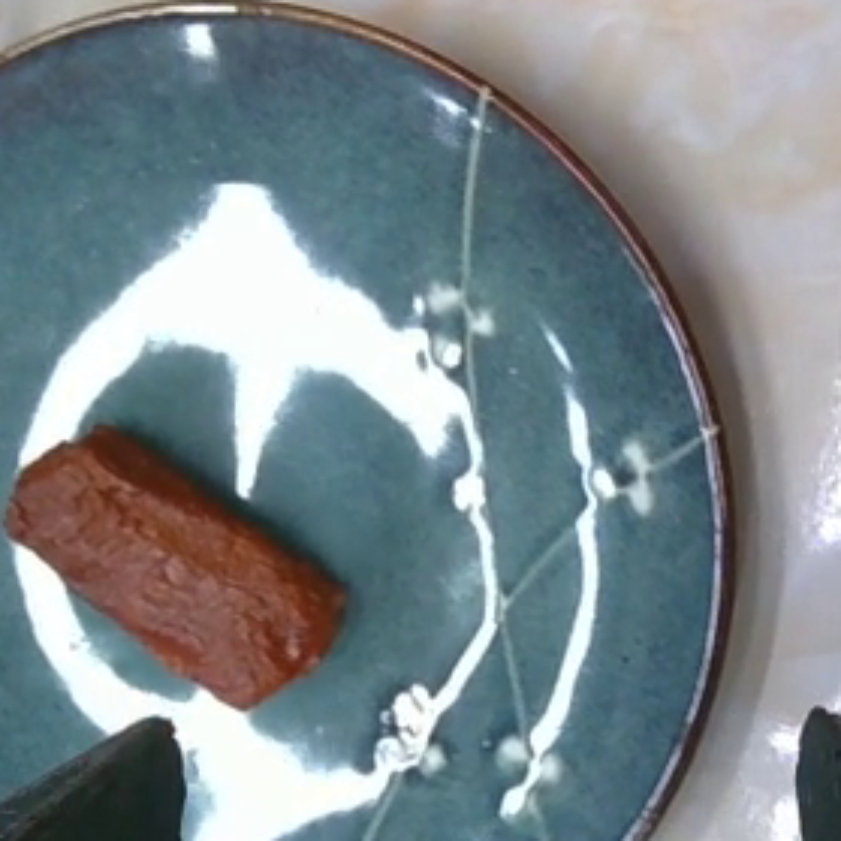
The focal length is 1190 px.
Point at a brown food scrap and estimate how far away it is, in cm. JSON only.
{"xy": [227, 607], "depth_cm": 25.0}
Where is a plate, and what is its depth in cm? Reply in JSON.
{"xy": [254, 236], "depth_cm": 25.2}
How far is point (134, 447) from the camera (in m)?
0.261
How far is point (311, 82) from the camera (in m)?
0.228
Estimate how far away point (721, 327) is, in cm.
22.7
